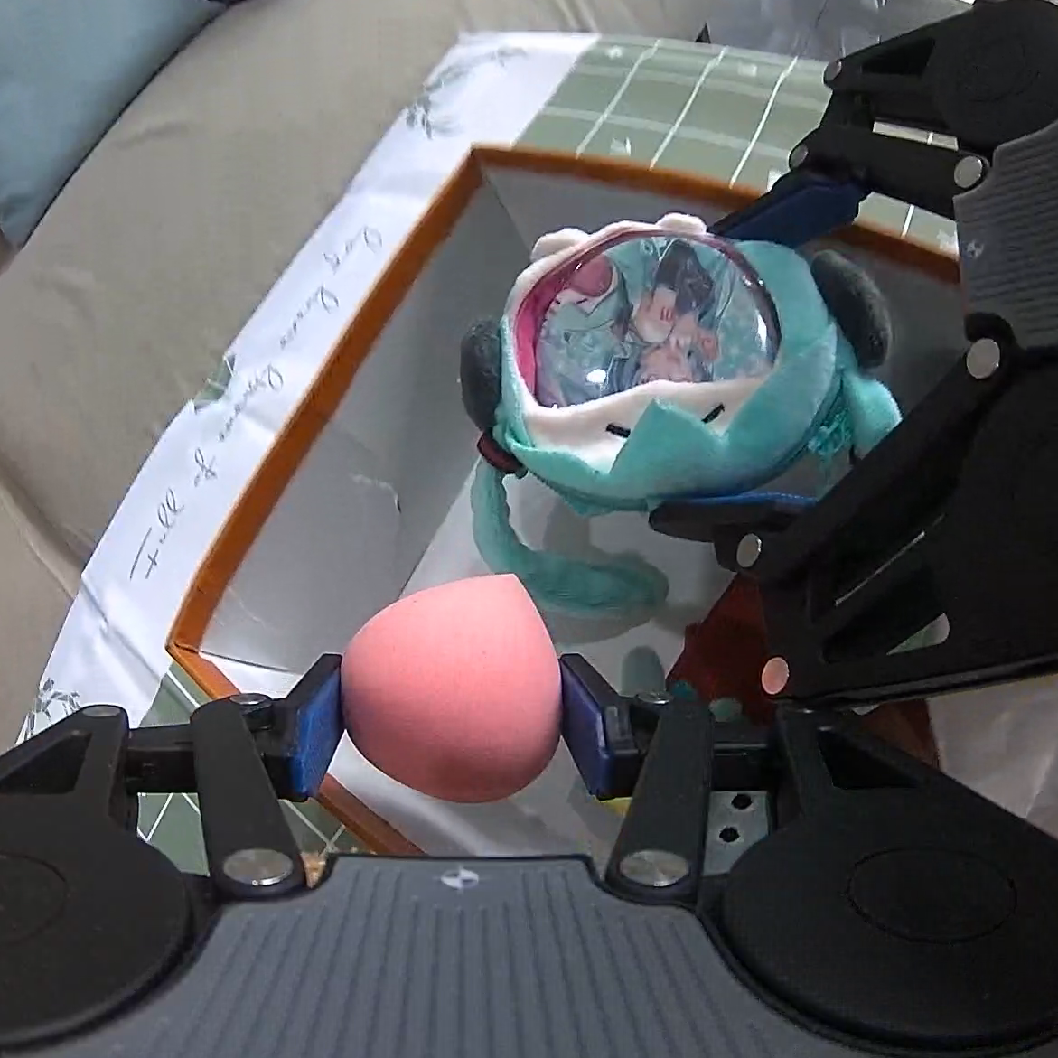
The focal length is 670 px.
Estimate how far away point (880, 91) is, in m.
0.105
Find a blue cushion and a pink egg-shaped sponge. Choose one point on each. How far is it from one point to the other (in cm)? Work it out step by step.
Blue cushion: pixel (1, 84), depth ≈ 57.8 cm
Pink egg-shaped sponge: pixel (453, 675), depth ≈ 12.0 cm
Offset in the image plane ≈ 82.4 cm
Depth offset = 57.8 - 12.0 = 45.8 cm
Straight-line distance = √(offset in the image plane² + depth offset²) = √(82.4² + 45.8²) = 94.3 cm
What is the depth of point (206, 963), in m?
0.046
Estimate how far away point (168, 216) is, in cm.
50.8
